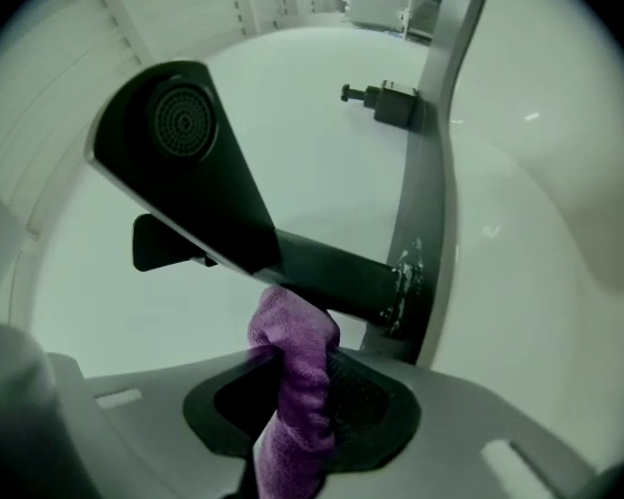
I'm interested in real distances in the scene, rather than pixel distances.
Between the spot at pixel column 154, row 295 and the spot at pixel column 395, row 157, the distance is 418 mm.
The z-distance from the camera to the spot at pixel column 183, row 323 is 167 mm.
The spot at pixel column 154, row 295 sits 180 mm from the camera.
